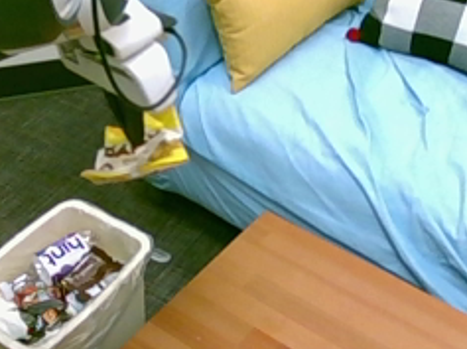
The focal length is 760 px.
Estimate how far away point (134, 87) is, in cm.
89.8
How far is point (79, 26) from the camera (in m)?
0.77
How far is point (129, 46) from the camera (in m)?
0.85
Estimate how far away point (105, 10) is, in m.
0.76
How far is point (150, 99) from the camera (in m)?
0.89
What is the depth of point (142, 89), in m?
0.88
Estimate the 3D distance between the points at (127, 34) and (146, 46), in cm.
3.1
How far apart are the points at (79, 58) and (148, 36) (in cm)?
14.1
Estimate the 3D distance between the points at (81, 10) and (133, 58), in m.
0.12
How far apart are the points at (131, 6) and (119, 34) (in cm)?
4.5
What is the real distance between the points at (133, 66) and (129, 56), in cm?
1.2
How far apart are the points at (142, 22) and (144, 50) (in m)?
0.03
